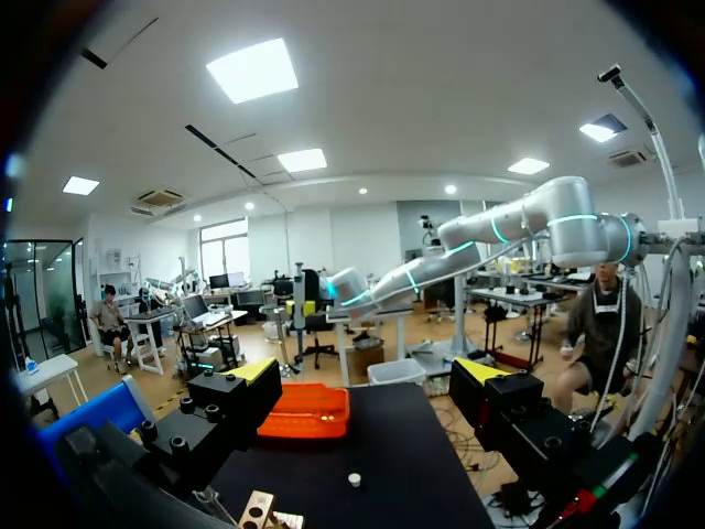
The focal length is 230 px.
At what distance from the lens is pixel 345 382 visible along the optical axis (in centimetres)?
194.5

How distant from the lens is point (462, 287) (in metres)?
2.334

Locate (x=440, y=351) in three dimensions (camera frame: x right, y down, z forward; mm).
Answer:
(851, 838, 2432)

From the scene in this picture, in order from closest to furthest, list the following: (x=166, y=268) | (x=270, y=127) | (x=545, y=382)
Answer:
(x=545, y=382) → (x=270, y=127) → (x=166, y=268)

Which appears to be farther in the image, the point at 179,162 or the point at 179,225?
the point at 179,225

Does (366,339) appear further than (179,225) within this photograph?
No

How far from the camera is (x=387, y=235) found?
5.380 metres

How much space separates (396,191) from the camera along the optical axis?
4.592 m

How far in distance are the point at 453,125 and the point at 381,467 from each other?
2.979 metres

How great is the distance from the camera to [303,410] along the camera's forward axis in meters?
0.583

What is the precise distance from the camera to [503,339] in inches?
106.50

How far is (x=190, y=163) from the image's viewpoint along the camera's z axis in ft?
6.915

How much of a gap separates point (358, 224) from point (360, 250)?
617 millimetres

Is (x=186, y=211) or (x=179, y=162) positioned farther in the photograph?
(x=186, y=211)

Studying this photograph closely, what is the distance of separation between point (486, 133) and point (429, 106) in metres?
1.009

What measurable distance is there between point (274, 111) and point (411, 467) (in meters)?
2.537

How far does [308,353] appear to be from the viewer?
2.814 m

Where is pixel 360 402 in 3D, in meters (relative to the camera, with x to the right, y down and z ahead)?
(-0.009, 0.376, 0.623)

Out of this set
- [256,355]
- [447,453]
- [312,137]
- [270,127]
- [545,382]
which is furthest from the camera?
[256,355]

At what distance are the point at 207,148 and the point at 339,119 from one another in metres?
1.546

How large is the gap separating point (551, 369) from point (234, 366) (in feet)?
11.532

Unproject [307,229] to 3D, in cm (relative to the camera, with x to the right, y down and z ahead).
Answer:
(-127.9, -105.8, 517.6)

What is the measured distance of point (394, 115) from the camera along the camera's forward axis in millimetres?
2013
